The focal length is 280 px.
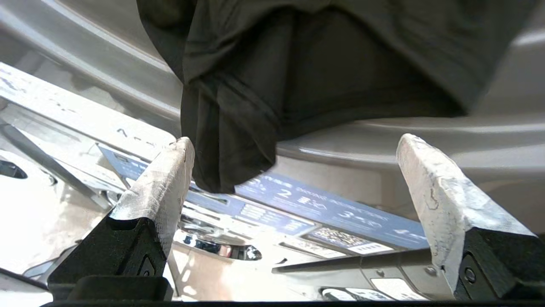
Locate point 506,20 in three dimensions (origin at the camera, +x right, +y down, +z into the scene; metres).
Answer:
(0.099, -0.057, 0.118)

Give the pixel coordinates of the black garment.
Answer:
(264, 85)

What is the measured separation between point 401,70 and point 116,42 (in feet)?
0.603

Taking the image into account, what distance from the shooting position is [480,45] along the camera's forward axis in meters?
0.128

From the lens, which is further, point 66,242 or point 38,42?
point 66,242

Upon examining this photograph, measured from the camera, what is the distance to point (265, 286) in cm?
131.7

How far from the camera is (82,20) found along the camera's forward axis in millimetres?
182

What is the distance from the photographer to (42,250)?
1.234 m

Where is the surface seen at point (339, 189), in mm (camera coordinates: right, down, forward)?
(55, 30, 234)

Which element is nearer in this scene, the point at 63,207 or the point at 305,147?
the point at 305,147

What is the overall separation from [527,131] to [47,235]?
5.409 feet

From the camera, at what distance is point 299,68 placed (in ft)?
0.516

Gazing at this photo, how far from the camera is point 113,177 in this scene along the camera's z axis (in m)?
0.454

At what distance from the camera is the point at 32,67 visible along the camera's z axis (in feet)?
0.672

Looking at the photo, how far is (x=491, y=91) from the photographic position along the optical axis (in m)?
0.142

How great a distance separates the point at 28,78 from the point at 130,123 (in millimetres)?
84

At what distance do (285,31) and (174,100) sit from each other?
0.332 ft
